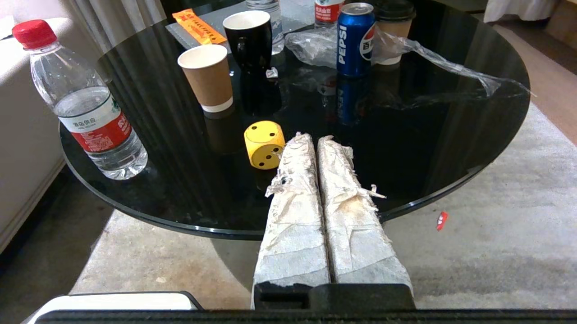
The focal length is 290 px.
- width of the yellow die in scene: 2.0 inches
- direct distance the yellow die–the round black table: 10.3 inches
